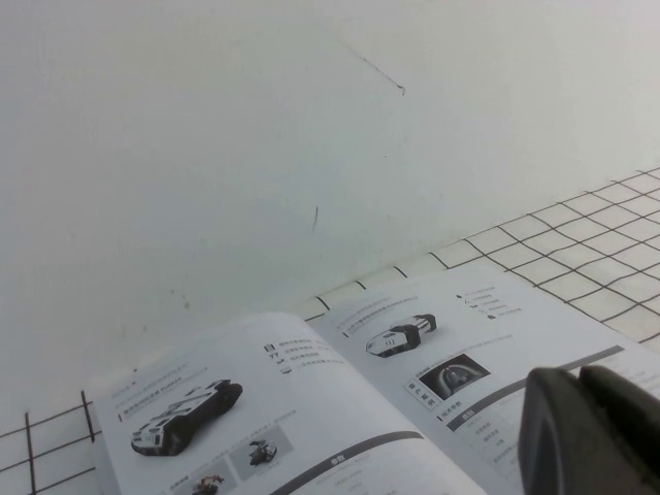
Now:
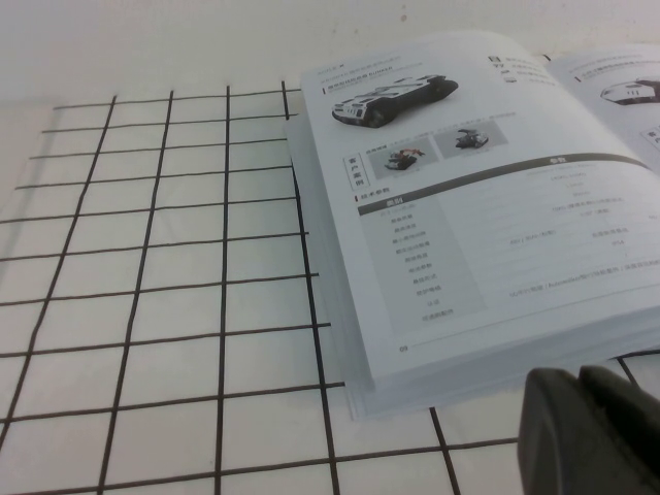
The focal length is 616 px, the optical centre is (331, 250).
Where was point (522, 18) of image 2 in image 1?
[290, 280]
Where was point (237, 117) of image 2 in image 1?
[41, 452]
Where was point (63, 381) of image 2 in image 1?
out of view
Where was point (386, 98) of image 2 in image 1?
[180, 416]
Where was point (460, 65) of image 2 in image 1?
[242, 363]
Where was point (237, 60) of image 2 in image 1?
[30, 389]
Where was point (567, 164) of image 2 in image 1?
[346, 462]
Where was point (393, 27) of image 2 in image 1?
[179, 318]
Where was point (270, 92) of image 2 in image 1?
[71, 410]
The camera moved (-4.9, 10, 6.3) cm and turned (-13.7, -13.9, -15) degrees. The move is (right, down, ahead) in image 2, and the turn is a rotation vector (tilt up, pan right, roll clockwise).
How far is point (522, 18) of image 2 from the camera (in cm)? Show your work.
In image 1: (290, 280)
Lens distortion: small
Corrected for the turn = (290, 280) rotated by (13.7, 13.9, 15) degrees = (453, 140)
Shift in y = 140 - 18 = 122 px
Pixels from centre = 140 - 250 = -110 px
Depth = (focal length * move down - pixels from centre * move ahead) / shift = (616 * 10 - (-110) * 6.3) / 122 = (6160 - (-693)) / 122 = 6853 / 122 = 56.2 cm
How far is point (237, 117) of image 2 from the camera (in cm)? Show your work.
In image 1: (41, 452)
Lens distortion: small
Corrected for the turn = (41, 452) rotated by (13.7, 13.9, 15) degrees = (195, 236)
Shift in y = 236 - 117 = 119 px
Pixels from centre = 236 - 250 = -14 px
Depth = (focal length * move down - pixels from centre * move ahead) / shift = (616 * 10 - (-14) * 6.3) / 119 = (6160 - (-88.2)) / 119 = 6248.2 / 119 = 52.5 cm
